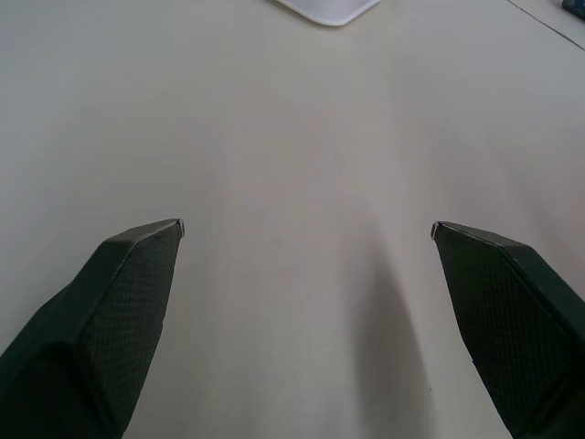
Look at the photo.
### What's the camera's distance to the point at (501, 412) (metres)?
0.068 metres

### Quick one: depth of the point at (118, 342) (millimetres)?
62 millimetres

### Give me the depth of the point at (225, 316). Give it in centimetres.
10.9 centimetres

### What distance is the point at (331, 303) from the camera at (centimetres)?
11.7 centimetres

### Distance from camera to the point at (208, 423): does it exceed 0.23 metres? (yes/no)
no

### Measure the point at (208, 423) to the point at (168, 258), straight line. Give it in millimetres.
44 millimetres

